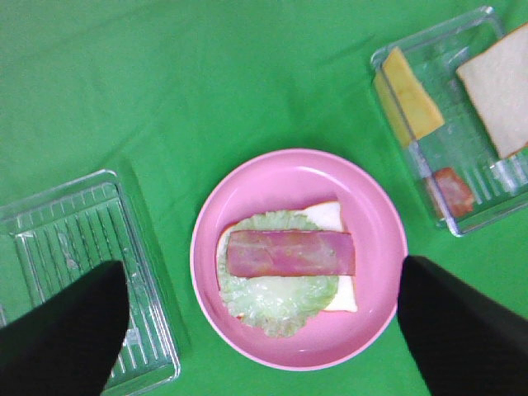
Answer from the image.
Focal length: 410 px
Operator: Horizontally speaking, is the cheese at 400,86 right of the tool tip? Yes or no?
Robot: yes
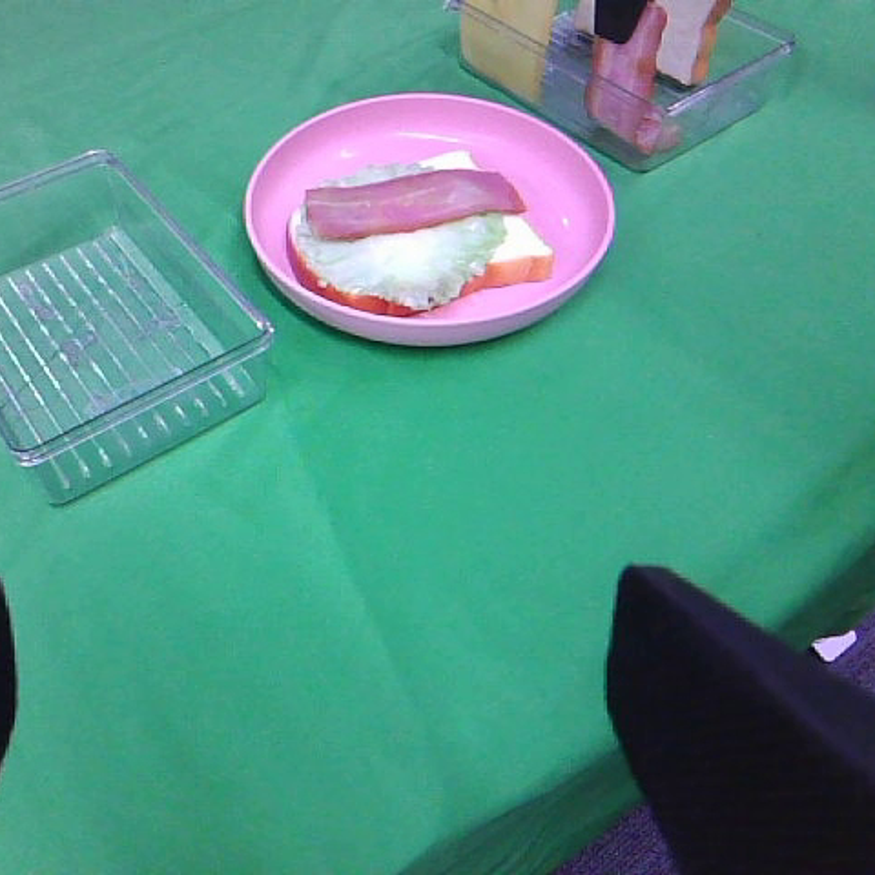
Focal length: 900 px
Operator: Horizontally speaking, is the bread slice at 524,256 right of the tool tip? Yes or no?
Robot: yes
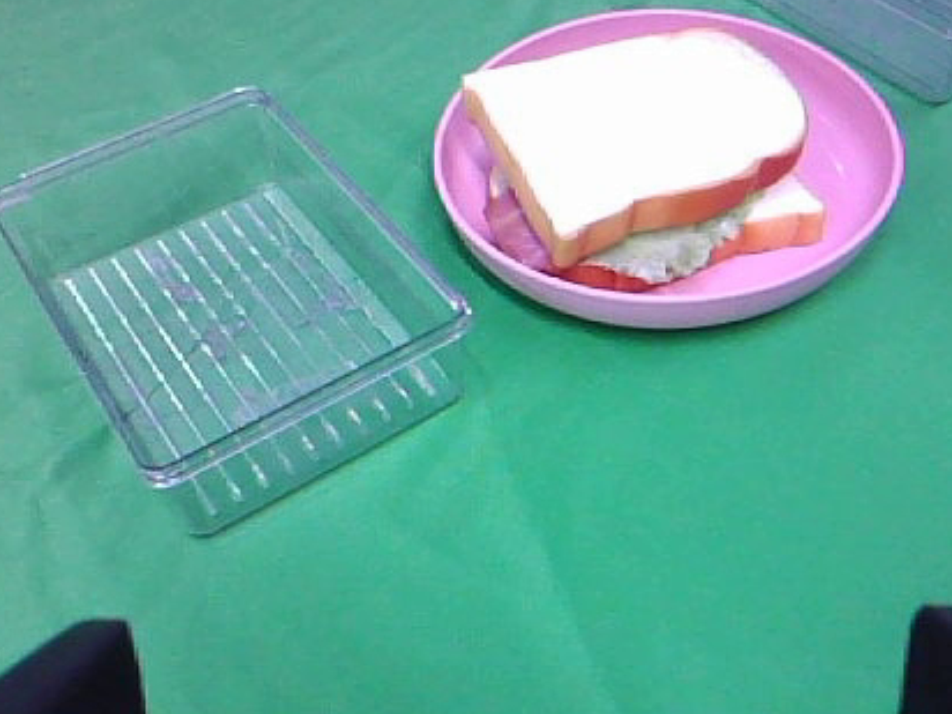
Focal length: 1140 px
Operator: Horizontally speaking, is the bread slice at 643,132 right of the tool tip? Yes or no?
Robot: yes
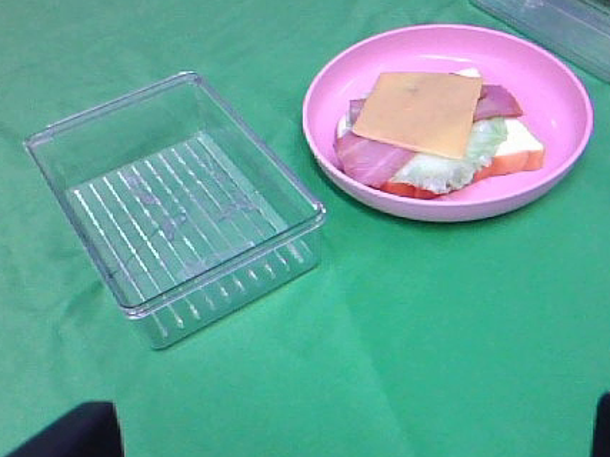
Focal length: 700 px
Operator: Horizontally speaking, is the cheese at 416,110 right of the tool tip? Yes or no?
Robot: yes
